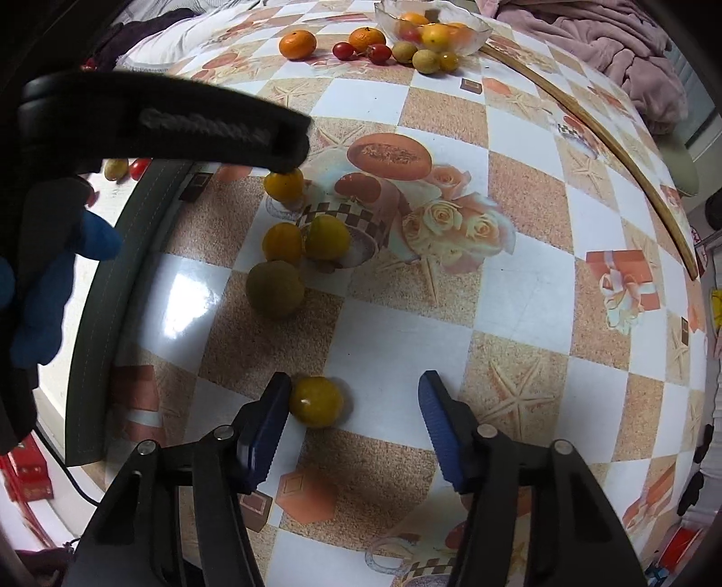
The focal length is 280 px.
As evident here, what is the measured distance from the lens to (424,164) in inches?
5.98

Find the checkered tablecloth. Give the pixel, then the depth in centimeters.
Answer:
[519,316], 12.8 centimeters

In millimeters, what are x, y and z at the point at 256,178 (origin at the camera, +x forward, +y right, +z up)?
(156, -63, 83)

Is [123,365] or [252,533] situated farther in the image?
[123,365]

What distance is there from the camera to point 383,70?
0.597 ft

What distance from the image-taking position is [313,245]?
0.127 metres

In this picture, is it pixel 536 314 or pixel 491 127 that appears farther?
pixel 491 127

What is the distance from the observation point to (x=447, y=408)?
85 millimetres

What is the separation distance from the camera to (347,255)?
14.0 cm

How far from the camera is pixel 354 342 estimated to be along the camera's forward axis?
13.1cm

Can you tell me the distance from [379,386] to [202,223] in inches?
5.64

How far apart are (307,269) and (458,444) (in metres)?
0.107

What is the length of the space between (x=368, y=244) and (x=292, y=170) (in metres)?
0.075

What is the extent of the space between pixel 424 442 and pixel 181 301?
0.499 ft

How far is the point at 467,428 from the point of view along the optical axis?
74 millimetres

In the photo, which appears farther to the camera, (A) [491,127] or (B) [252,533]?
(A) [491,127]

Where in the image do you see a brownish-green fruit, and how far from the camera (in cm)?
(274, 289), 11.7 cm

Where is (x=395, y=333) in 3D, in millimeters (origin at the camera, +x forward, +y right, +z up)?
(130, 19, -12)

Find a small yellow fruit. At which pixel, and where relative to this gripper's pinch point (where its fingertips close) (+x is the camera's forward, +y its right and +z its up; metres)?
[316,402], offset (-0.020, -0.017, -0.002)

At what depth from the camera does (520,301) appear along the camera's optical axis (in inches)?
5.11
